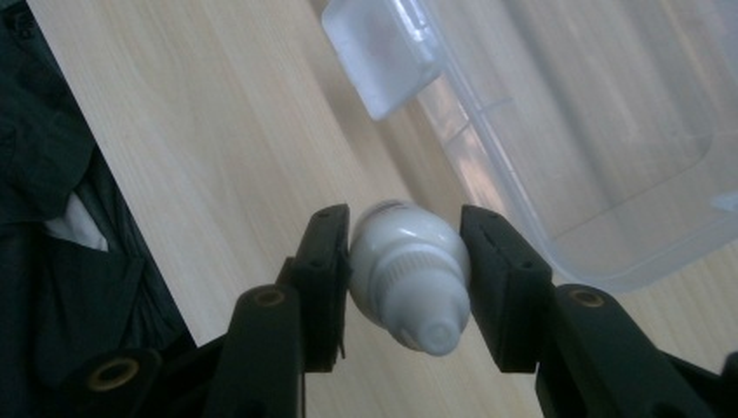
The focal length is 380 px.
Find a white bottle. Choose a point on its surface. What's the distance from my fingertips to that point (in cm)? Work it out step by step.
Where the fingertips would meet: at (398, 231), depth ≈ 11.2 cm
White bottle: at (408, 283), depth ≈ 7.6 cm
Forward = object depth - fingertip depth = 7.6 - 11.2 = -3.6 cm
Right of the fingertips ≈ -0.1 cm
Down from the fingertips ≈ 0.8 cm
Total distance = sqrt(forward^2 + right^2 + down^2) = sqrt((-3.6)^2 + (-0.1)^2 + 0.8^2) = 3.7 cm
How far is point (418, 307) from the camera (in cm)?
7.3
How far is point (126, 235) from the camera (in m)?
0.359
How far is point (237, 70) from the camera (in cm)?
26.6
